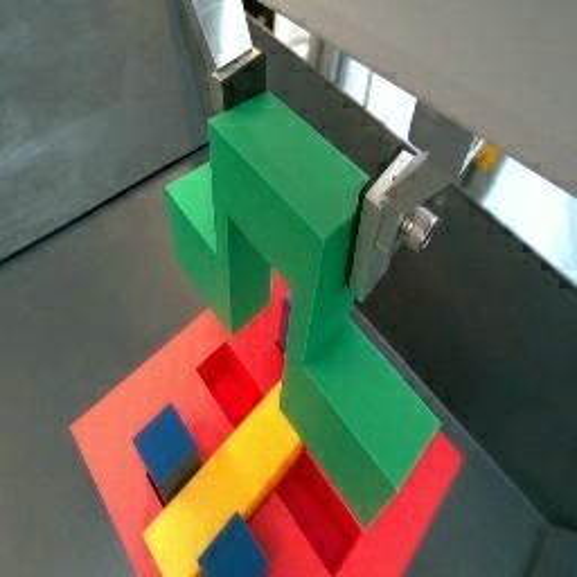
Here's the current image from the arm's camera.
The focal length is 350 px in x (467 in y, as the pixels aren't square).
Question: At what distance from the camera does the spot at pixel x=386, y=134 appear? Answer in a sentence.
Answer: The distance between the lens and the spot at pixel x=386, y=134 is 34.3 centimeters.

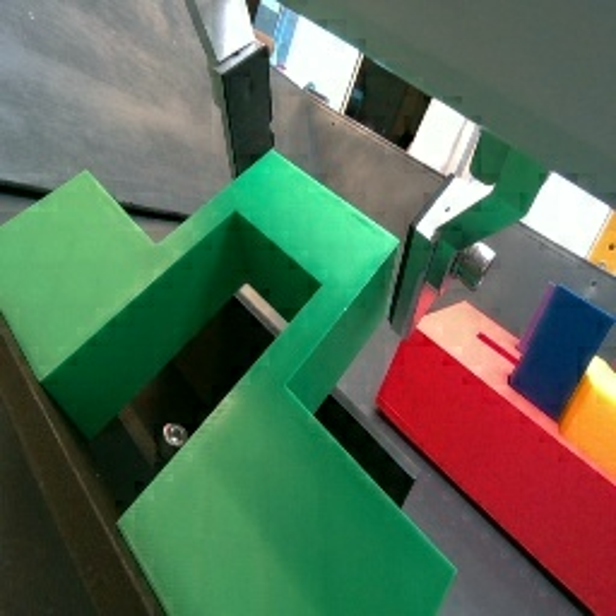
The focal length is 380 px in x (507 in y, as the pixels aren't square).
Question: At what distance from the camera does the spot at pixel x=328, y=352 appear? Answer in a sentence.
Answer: The distance between the lens and the spot at pixel x=328, y=352 is 11.2 centimeters.

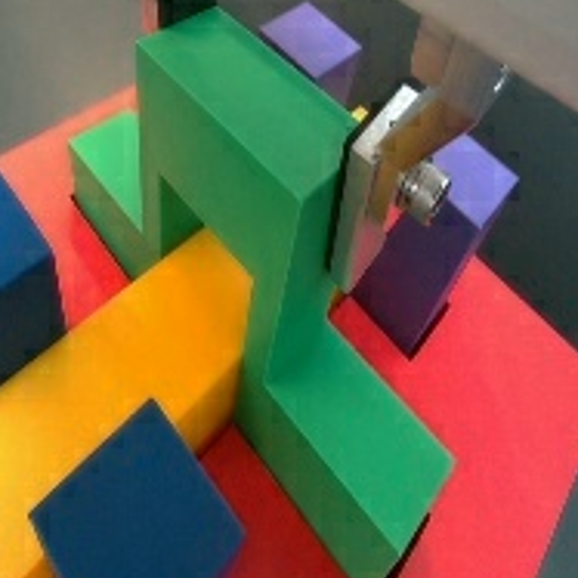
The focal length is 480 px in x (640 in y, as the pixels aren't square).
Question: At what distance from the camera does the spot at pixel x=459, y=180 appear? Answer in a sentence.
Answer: The distance between the lens and the spot at pixel x=459, y=180 is 16.6 centimeters.

